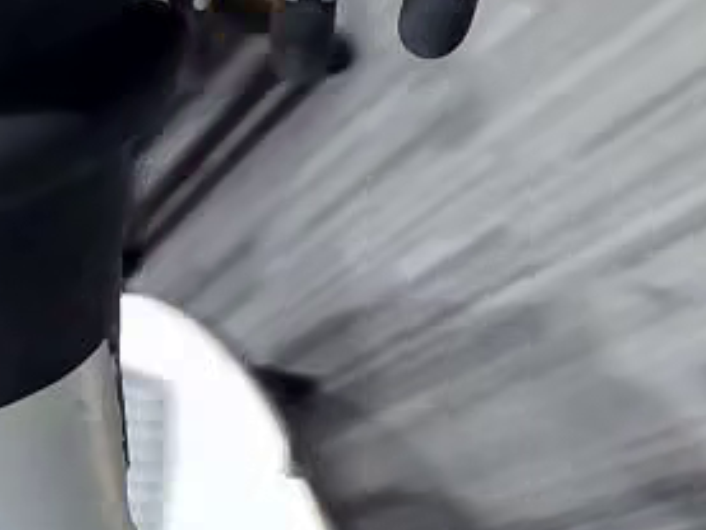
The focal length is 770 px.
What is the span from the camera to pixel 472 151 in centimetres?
77.2

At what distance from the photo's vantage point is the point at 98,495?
0.296 ft

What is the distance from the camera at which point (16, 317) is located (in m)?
0.069

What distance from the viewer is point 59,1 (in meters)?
0.051

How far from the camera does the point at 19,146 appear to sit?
0.055m

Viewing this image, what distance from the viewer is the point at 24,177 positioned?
0.188 ft

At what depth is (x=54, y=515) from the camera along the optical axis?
8.3 centimetres
